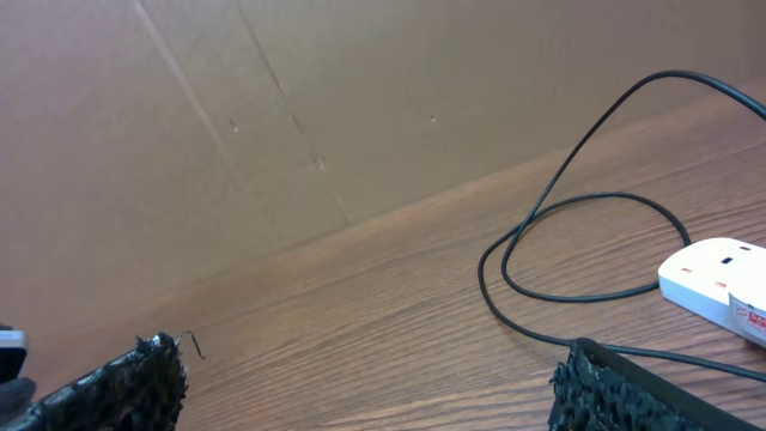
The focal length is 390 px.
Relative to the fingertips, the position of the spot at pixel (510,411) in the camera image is lower.
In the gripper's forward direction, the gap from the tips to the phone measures 0.161 meters.
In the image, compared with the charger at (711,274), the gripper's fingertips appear lower.
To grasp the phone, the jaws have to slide left.
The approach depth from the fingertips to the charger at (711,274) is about 0.153 meters.
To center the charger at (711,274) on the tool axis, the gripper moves 0.228 meters to the right and 0.077 meters down.
